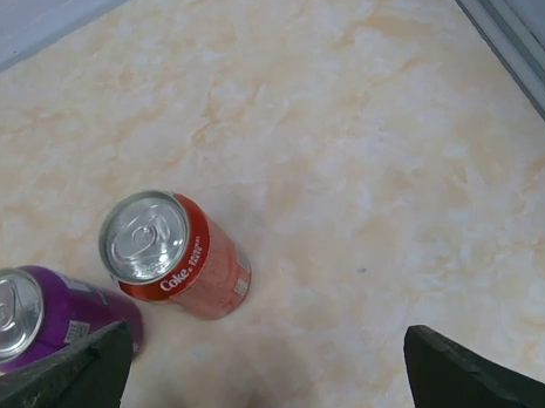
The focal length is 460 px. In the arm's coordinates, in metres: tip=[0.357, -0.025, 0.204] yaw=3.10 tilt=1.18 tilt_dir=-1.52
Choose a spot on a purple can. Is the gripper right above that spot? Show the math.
Purple can: at (24, 317)
Where the gripper would land: (330, 376)
Offset right in the image ≈ -0.156 m
Offset up in the image ≈ 0.026 m
Image right, in the arm's axes = (cos(yaw), sin(yaw)) = (cos(3.10), sin(3.10)) = (-0.999, 0.042)
Image up, in the arm's axes = (-sin(yaw), cos(yaw)) = (-0.042, -0.999)
Move = offset right * image right + offset up * image up = -0.156 * (-0.999, 0.042) + 0.026 * (-0.042, -0.999) = (0.155, -0.033) m
Target = tip + move = (0.357, -0.025) + (0.155, -0.033) = (0.512, -0.058) m
Length of the move = sqrt(0.155^2 + (-0.033)^2) = 0.158 m
Lined up (within 0.02 m)? 0.158 >= 0.02, so no
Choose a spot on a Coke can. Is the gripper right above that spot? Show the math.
Coke can: at (172, 255)
Where the gripper would land: (330, 376)
Offset right in the image ≈ -0.069 m
Offset up in the image ≈ 0.055 m
Image right, in the arm's axes = (cos(yaw), sin(yaw)) = (cos(3.10), sin(3.10)) = (-0.999, 0.042)
Image up, in the arm's axes = (-sin(yaw), cos(yaw)) = (-0.042, -0.999)
Move = offset right * image right + offset up * image up = -0.069 * (-0.999, 0.042) + 0.055 * (-0.042, -0.999) = (0.067, -0.058) m
Target = tip + move = (0.357, -0.025) + (0.067, -0.058) = (0.424, -0.083) m
Length of the move = sqrt(0.067^2 + (-0.058)^2) = 0.089 m
Lined up (within 0.02 m)? 0.089 >= 0.02, so no
